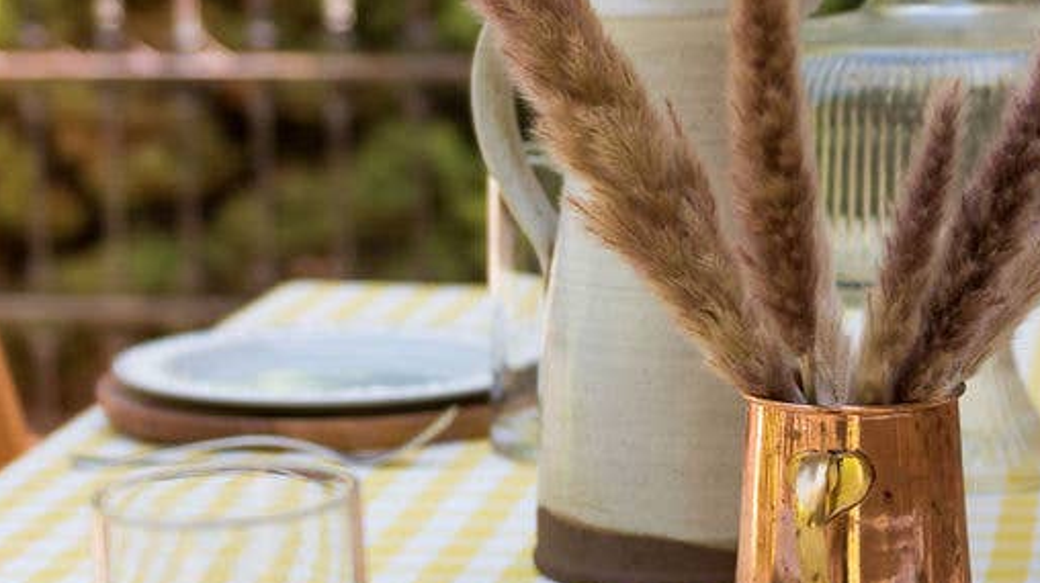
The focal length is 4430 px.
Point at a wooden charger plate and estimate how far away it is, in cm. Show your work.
Pixel: (277, 424)
Opposite edges: (103, 412), (486, 428)
Size in pixels = √((486 − 103)² + (428 − 412)²) = 383 px
Real size ≈ 17.6 cm
Distance from the camera = focal length × real size / size in pixels = 4430 × 17.6 / 383 = 203.6 cm
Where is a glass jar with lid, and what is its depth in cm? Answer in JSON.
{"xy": [885, 129], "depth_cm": 187.5}
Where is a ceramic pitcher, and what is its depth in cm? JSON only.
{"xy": [619, 332], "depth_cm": 174.7}
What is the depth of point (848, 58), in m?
1.875
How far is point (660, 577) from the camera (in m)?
1.774
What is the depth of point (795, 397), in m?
1.569
